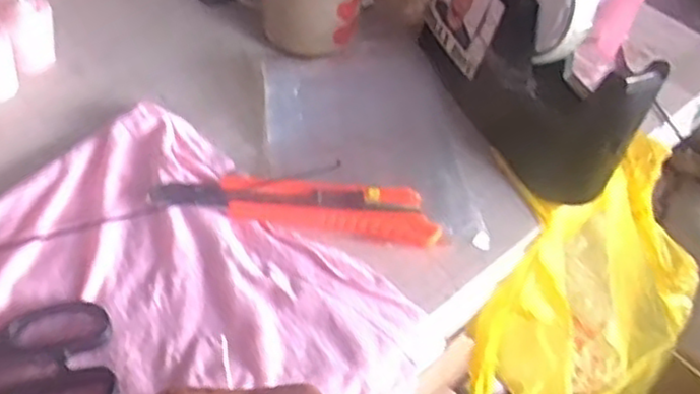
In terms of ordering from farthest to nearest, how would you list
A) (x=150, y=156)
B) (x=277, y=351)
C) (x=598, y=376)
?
(x=598, y=376) → (x=150, y=156) → (x=277, y=351)

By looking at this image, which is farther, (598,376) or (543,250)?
(598,376)

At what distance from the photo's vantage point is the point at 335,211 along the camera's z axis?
43.3 cm

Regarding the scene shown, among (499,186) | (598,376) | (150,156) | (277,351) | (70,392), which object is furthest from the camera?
(598,376)

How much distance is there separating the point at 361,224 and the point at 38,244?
0.617ft

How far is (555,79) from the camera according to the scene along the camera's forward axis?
500mm

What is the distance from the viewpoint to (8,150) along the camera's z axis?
17.48 inches

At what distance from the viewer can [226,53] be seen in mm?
534

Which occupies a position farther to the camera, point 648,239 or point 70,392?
point 648,239

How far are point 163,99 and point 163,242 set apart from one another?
0.132m

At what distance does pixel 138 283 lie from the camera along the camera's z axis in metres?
0.393

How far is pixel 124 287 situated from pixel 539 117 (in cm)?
29.9

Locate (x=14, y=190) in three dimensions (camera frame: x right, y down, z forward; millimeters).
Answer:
(-200, -4, 410)

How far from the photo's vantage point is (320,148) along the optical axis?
476 mm

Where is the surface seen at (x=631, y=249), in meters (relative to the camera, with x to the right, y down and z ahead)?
(0.191, 0.035, 0.519)

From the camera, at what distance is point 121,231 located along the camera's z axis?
0.410 metres

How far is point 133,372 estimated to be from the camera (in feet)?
1.185

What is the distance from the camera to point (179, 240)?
1.346 feet

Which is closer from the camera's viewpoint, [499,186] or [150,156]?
[150,156]

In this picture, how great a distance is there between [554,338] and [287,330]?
0.198 meters

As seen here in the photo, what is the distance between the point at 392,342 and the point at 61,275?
0.613 ft

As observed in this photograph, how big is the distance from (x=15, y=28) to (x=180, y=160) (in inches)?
6.00

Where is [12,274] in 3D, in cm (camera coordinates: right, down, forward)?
(-18.6, 4.3, 38.0)
